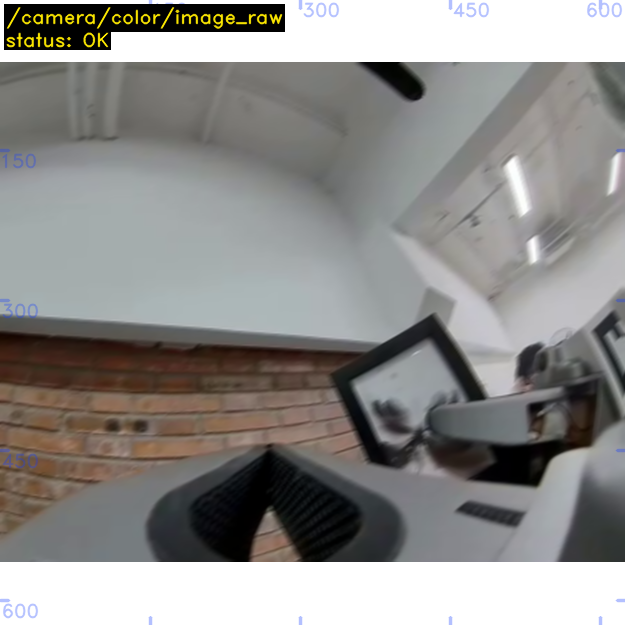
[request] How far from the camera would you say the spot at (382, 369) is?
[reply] I'd say 18.2 cm.
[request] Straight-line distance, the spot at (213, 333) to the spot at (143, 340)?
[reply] approx 19.7 cm
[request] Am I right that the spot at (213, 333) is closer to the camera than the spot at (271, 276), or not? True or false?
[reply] true
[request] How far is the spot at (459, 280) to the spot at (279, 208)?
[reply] I'd say 312.4 cm.
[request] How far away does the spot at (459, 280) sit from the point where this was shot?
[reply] Around 306.7 cm.
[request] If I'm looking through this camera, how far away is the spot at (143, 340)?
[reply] 44.1 cm, roughly.
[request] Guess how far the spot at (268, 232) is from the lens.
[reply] About 91.0 cm.
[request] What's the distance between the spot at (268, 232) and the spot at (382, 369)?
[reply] Just about 87.3 cm.
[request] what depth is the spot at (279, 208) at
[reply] I'd estimate 111.3 cm.
